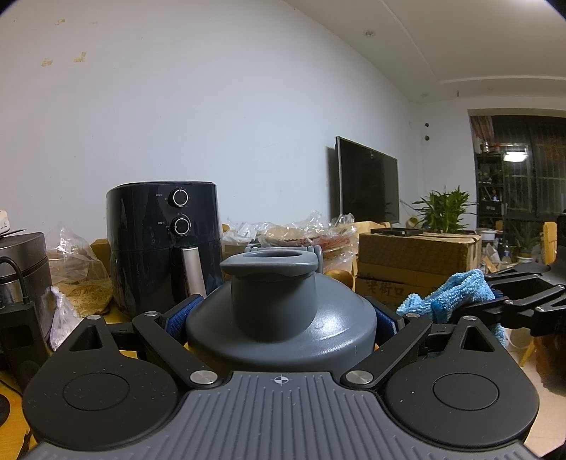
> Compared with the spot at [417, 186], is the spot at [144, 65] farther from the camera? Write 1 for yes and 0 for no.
0
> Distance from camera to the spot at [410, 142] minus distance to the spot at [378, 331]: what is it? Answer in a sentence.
My estimate is 2.40 meters.
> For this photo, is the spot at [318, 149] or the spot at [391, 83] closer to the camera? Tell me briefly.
Closer: the spot at [318, 149]
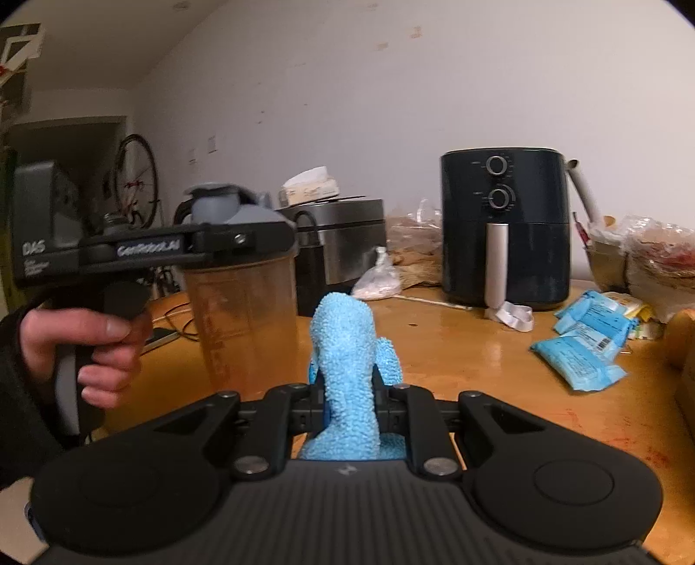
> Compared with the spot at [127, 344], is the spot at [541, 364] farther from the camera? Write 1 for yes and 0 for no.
1
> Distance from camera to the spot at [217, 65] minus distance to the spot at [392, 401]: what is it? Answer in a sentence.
My estimate is 1.28 meters.
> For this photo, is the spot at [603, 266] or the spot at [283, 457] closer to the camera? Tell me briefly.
Closer: the spot at [283, 457]
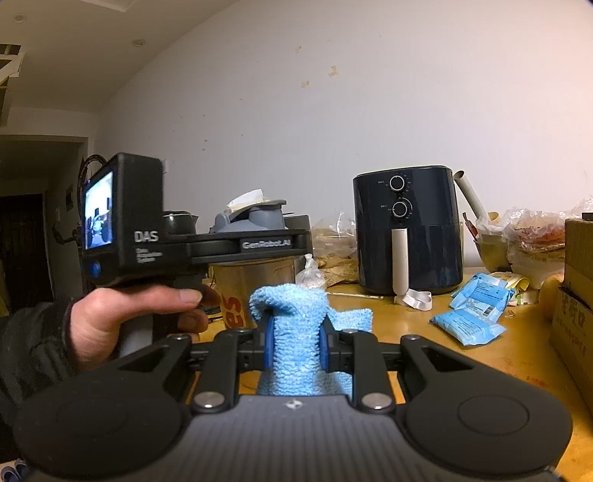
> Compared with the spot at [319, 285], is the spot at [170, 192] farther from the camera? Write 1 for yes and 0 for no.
1
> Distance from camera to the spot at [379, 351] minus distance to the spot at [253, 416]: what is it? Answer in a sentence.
My estimate is 0.03 meters.
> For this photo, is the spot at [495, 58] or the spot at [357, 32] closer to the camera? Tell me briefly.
Closer: the spot at [495, 58]
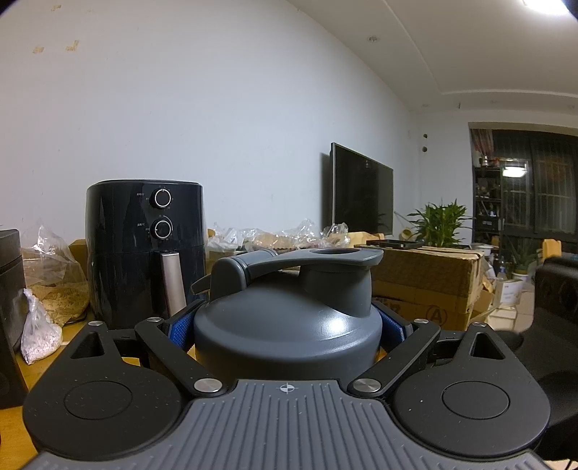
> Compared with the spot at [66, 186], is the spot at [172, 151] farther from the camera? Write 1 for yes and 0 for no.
1
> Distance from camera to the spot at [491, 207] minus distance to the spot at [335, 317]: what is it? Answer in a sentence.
My estimate is 2.43 meters.
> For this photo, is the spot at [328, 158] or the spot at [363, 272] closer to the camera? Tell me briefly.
Closer: the spot at [363, 272]
